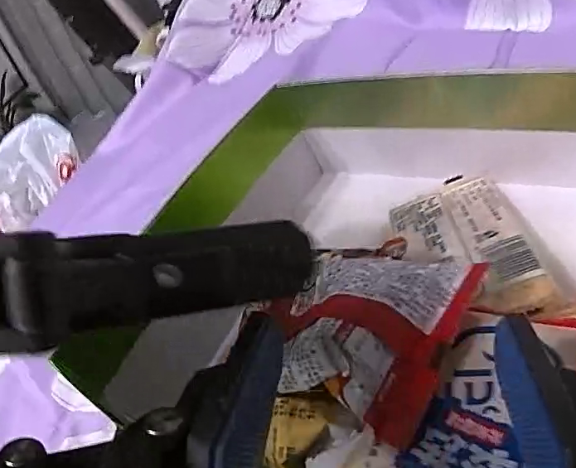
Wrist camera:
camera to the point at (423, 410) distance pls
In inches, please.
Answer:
5.1in or so.
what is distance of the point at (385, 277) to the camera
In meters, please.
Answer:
It's 0.158m away.
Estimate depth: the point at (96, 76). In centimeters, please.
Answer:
Depth: 185.9cm.
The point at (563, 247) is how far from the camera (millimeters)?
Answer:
205mm or so.
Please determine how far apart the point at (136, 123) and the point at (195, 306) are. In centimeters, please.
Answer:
Just about 46.4cm.
